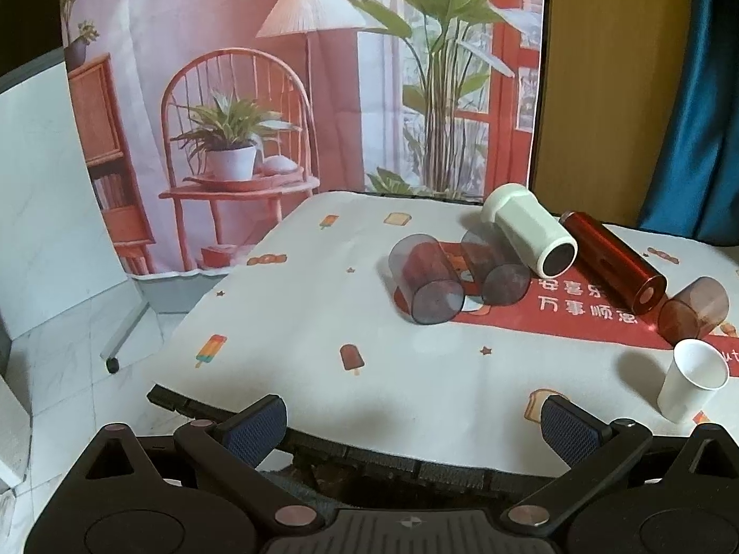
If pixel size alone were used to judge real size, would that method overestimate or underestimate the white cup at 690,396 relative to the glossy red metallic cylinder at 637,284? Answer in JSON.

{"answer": "overestimate"}

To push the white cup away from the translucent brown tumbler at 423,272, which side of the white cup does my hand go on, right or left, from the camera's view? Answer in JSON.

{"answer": "left"}

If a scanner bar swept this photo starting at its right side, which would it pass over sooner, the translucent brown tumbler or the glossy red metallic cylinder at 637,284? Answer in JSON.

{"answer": "the glossy red metallic cylinder"}

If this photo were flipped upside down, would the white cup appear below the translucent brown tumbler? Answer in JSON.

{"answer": "no"}

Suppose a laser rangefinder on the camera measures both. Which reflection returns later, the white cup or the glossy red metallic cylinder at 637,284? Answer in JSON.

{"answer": "the glossy red metallic cylinder"}

